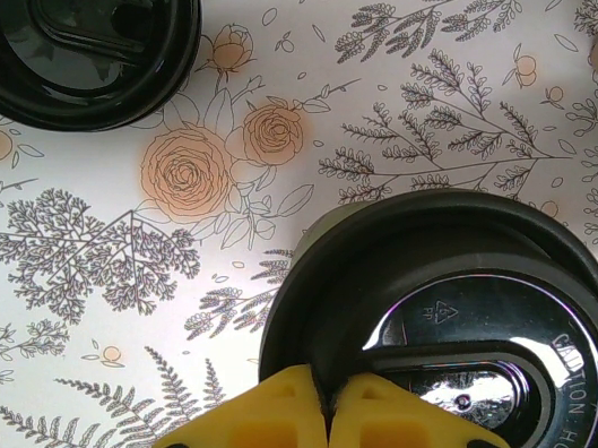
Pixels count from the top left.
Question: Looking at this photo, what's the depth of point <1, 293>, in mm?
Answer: approx. 199 millimetres

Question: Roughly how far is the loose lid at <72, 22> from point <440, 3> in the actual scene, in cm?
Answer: approx. 15.0 centimetres

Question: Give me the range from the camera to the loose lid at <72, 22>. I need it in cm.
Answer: approx. 16.7 centimetres

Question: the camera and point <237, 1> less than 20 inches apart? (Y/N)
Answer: Y

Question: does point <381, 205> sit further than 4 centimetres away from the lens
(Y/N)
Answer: Y

